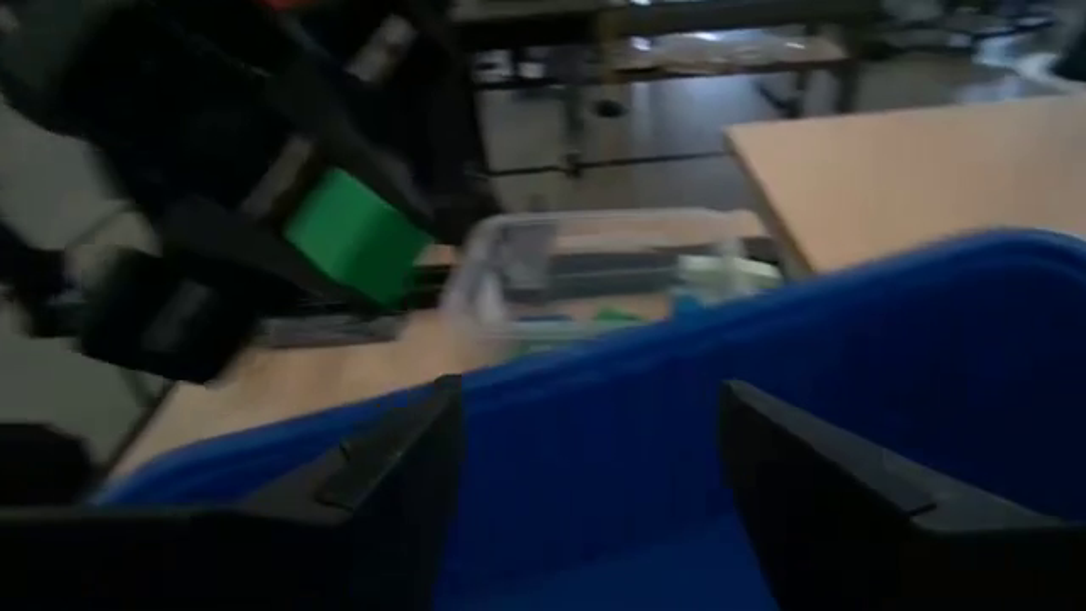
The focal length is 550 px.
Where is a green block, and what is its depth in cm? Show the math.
Position in the image: (360, 240)
Edge pixels: (331, 277), (386, 204)
Apparent size = √((386 − 331)² + (277 − 204)²) = 91 px
Real size ≈ 2.9 cm
Depth = focal length × real size ÷ apparent size = 550 × 2.9 ÷ 91 = 17.5 cm
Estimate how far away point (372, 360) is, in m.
0.653
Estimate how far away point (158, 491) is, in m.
0.291
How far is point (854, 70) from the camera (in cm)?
226.7
